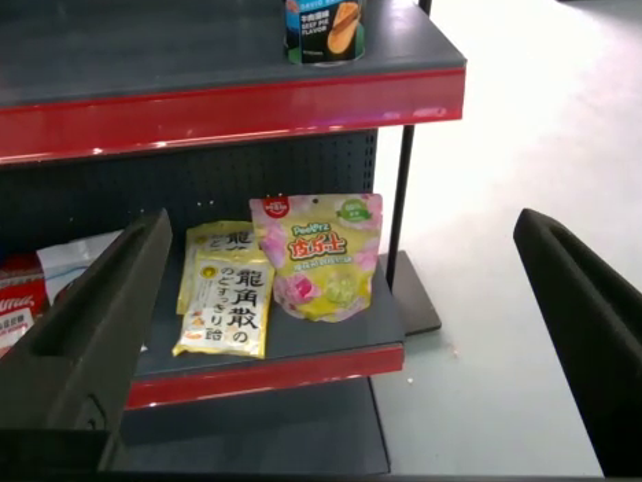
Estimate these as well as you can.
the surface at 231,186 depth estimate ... 799 mm
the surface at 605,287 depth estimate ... 100 mm
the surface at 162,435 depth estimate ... 975 mm
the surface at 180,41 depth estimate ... 403 mm
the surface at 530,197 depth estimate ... 1776 mm
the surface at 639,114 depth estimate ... 2147 mm
